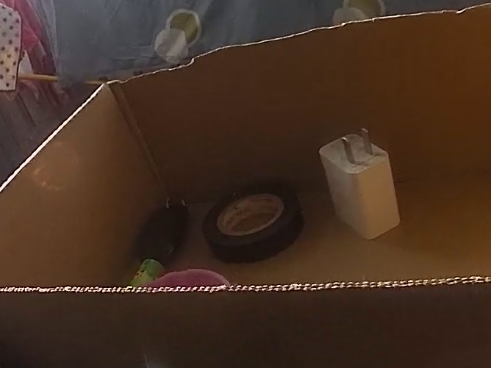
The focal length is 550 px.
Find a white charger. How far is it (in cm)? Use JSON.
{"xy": [361, 190], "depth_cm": 27.6}
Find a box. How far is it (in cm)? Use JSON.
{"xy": [331, 341], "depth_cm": 14.0}
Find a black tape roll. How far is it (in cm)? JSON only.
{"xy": [254, 223], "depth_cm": 34.1}
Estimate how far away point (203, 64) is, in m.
0.32
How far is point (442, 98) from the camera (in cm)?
27.0
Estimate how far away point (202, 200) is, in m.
0.39
